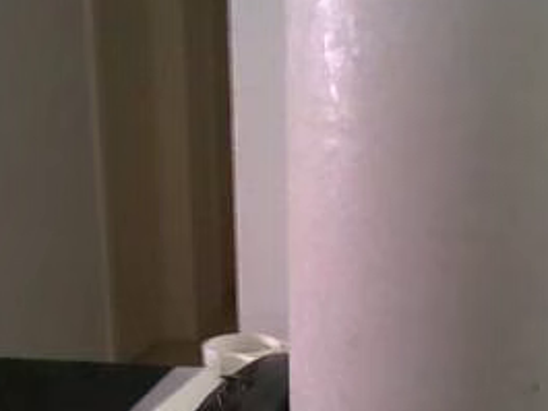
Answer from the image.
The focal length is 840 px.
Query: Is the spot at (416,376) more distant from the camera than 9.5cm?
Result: No
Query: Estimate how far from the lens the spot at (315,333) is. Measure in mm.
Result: Around 68mm.
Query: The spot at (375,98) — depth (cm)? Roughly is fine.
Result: Somewhere near 6cm.
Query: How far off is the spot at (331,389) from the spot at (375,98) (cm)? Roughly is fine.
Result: Approximately 2cm.
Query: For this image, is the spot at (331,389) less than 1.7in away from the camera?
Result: No
